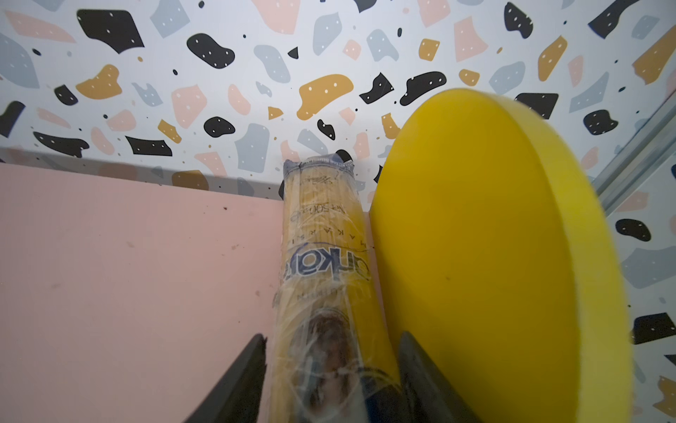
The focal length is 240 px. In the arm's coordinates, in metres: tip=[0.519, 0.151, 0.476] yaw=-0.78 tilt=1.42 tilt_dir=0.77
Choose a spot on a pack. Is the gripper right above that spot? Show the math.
Pack: pixel (321, 256)
Going straight down, the gripper lands at: (326, 360)
Gap right in the image ≈ -0.005 m
Gap up in the image ≈ 0.054 m
Image right, in the arm's axes = (cos(yaw), sin(yaw)) = (cos(-0.78), sin(-0.78)) = (0.711, -0.703)
Image up, in the arm's axes = (-sin(yaw), cos(yaw)) = (0.703, 0.711)
Move = gap right * image right + gap up * image up = -0.005 * (0.711, -0.703) + 0.054 * (0.703, 0.711) = (0.034, 0.042) m
Goal = tip + move = (0.519, 0.151) + (0.034, 0.042) = (0.553, 0.193) m
Length of the move = sqrt(0.034^2 + 0.042^2) = 0.054 m
Lined up (within 0.02 m)? 0.054 >= 0.02, so no
